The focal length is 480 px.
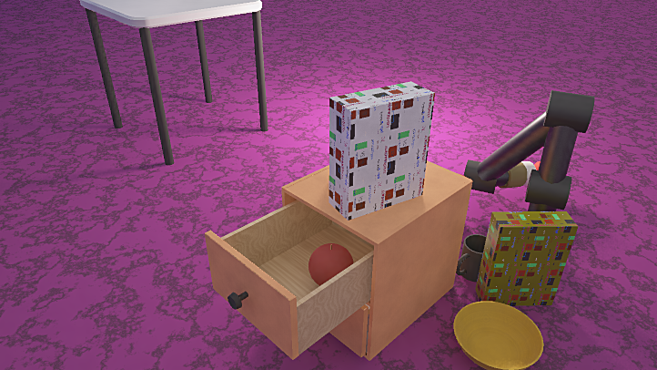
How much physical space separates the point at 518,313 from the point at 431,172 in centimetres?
33.4

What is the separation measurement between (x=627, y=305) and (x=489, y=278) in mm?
340

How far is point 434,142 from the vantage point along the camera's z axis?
1736mm

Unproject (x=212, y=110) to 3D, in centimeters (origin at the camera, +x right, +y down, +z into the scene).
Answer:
(-46.7, -30.0, 196.9)

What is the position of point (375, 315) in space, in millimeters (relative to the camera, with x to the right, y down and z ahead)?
(85, 236, 866)

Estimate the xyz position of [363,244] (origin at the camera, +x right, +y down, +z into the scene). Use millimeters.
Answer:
(73, 123, 990)

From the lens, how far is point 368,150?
0.779 metres

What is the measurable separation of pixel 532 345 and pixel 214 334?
0.628 m

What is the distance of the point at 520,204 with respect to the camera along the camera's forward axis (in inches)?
54.62

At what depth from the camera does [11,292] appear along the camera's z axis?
1.087 metres

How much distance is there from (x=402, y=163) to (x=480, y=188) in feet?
1.773

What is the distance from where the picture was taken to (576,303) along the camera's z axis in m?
1.047

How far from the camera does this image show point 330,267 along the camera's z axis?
83.6 centimetres

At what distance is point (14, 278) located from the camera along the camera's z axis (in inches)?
44.35

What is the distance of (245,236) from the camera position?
2.871ft

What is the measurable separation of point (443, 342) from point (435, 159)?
31.25 inches

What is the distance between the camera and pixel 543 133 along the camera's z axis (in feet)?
3.503

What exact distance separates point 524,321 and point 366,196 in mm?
433
